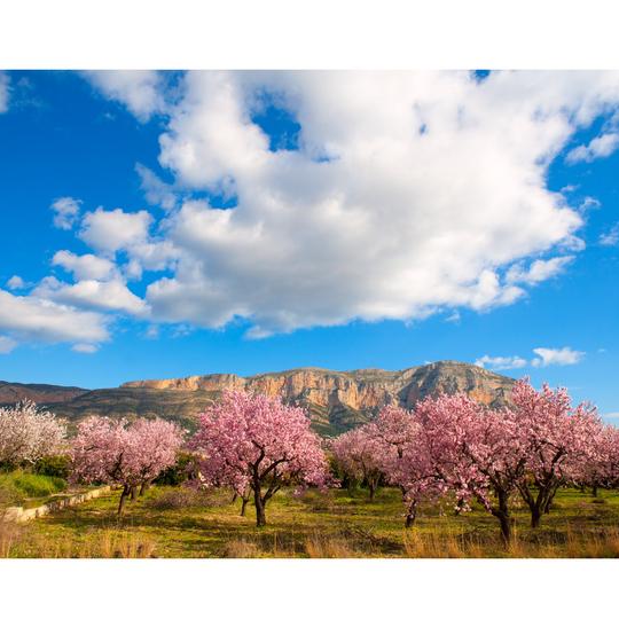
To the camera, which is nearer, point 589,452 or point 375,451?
point 589,452

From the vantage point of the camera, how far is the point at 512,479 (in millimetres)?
16413

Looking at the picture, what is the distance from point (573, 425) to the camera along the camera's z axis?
19697mm

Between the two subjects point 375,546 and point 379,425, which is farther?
point 379,425

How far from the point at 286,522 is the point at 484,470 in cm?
1217

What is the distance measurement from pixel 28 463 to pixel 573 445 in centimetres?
4642

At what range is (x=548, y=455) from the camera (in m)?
20.7

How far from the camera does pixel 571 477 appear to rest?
80.6 feet

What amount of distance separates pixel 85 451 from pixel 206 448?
872cm

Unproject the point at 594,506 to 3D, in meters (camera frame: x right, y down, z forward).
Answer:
(19.64, 13.60, 31.64)

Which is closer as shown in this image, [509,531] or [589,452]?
[509,531]

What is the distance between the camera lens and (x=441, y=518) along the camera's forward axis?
80.1 feet

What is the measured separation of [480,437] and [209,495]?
86.1 ft

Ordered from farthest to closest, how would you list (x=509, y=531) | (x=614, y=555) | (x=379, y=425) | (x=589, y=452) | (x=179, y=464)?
(x=179, y=464) > (x=379, y=425) > (x=589, y=452) > (x=509, y=531) > (x=614, y=555)

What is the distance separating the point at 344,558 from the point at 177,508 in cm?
1979

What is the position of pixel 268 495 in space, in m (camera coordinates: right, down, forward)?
(-1.96, 9.00, 22.14)

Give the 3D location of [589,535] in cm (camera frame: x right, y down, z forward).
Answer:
(1091, 883, 1784)

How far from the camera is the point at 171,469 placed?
51.3 meters

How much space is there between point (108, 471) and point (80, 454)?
7.59 ft

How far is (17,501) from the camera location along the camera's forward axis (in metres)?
26.3

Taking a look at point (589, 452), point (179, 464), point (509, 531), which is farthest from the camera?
point (179, 464)

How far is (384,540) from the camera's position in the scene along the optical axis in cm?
1760

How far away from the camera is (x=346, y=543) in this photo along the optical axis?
15696mm
